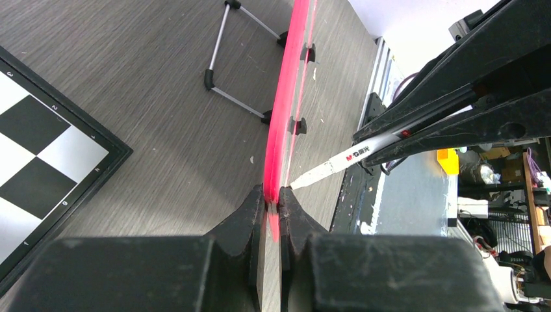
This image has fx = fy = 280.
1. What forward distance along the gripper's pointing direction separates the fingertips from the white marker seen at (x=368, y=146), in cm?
3.2
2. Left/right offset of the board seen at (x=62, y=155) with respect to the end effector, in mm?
172 to the left
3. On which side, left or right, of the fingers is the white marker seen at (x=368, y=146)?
right
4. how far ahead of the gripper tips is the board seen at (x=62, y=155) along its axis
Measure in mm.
65
